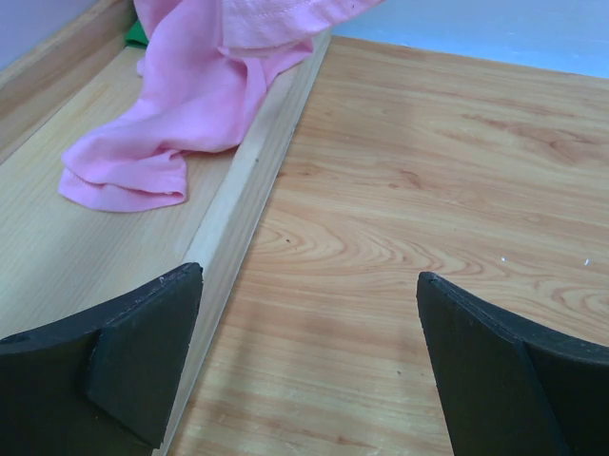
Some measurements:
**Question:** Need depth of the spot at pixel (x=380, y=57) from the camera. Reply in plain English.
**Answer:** The depth at the spot at pixel (x=380, y=57) is 45.5 cm.

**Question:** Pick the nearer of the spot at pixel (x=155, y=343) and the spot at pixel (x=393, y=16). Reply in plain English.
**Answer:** Between the spot at pixel (x=393, y=16) and the spot at pixel (x=155, y=343), the nearer to the camera turns out to be the spot at pixel (x=155, y=343).

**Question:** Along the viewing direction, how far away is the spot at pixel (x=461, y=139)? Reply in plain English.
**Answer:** The camera is separated from the spot at pixel (x=461, y=139) by 36.1 cm.

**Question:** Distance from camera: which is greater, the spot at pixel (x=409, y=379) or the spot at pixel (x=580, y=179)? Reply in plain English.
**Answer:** For the spot at pixel (x=409, y=379) versus the spot at pixel (x=580, y=179), the deeper object is the spot at pixel (x=580, y=179).

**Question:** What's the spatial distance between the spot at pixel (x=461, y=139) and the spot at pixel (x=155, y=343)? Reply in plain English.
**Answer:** Between the spot at pixel (x=461, y=139) and the spot at pixel (x=155, y=343), the distance is 34.2 cm.

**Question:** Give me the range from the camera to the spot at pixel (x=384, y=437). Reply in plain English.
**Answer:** The range from the camera to the spot at pixel (x=384, y=437) is 19.9 cm.

